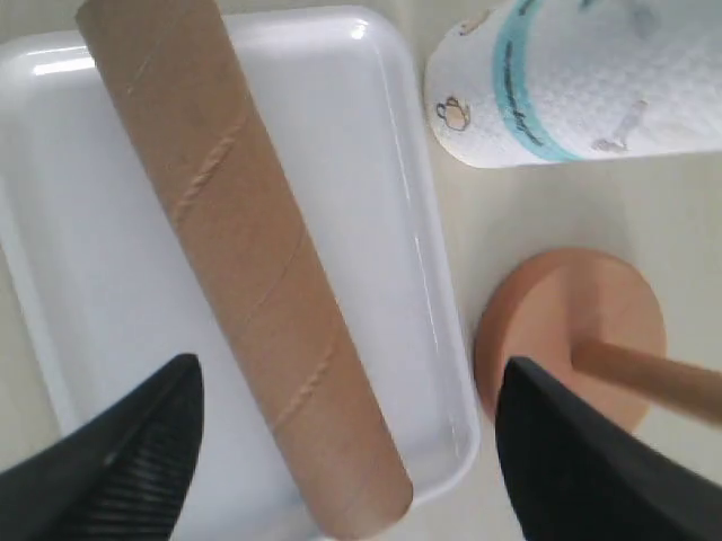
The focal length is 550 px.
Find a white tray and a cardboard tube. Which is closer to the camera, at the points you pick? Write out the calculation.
White tray: pixel (114, 303), depth ≈ 24.6 cm
Cardboard tube: pixel (166, 61), depth ≈ 19.7 cm
Depths: 19.7 < 24.6
Closer: cardboard tube
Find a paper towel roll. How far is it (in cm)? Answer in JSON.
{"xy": [543, 81], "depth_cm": 21.8}
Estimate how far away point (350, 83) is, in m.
0.281
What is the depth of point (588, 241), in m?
0.348
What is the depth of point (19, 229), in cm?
23.0
